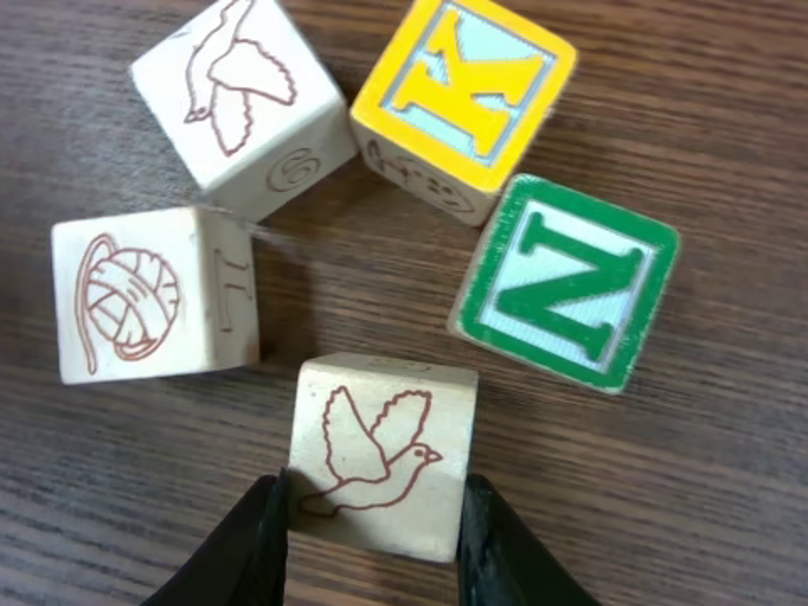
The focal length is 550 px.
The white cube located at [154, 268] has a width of 3.8cm.
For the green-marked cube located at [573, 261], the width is 3.0cm.
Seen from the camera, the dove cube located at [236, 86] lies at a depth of 9.7cm.
